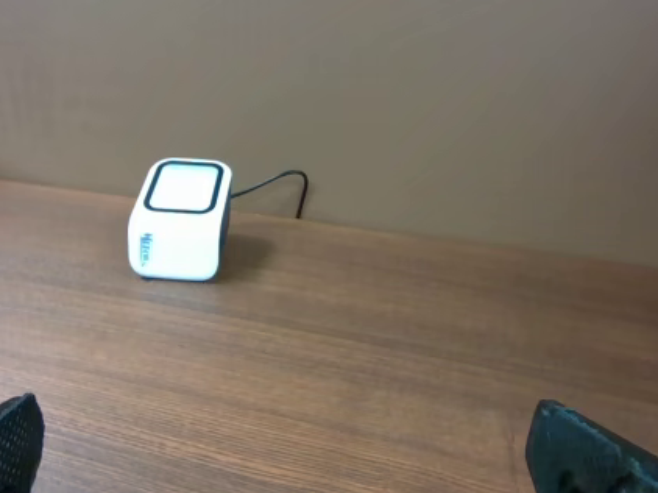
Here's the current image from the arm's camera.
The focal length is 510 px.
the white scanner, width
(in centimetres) 9.2
